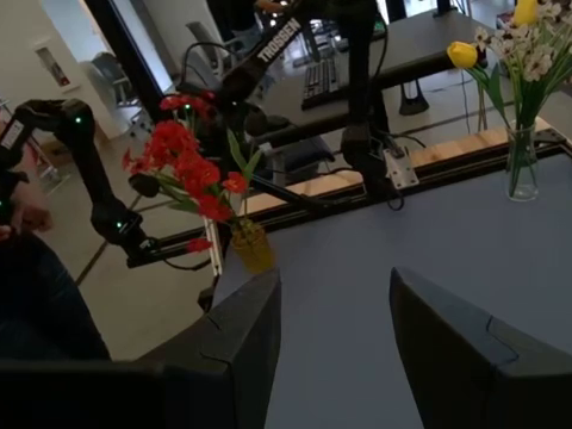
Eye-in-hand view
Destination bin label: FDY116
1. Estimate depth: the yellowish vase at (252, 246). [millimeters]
The camera sees the yellowish vase at (252, 246) at a depth of 760 mm.
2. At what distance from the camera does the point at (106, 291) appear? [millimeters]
The point at (106, 291) lies at roughly 2615 mm from the camera.
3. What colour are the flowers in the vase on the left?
The flowers in the vase on the left are red.
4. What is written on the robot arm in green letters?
The letters are white, reading "TROSSEN".
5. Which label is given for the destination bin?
The destination bin is labelled FDY116.
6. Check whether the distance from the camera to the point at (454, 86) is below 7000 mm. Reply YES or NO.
YES
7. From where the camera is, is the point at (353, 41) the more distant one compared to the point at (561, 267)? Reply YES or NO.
YES
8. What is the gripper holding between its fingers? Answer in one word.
Nothing
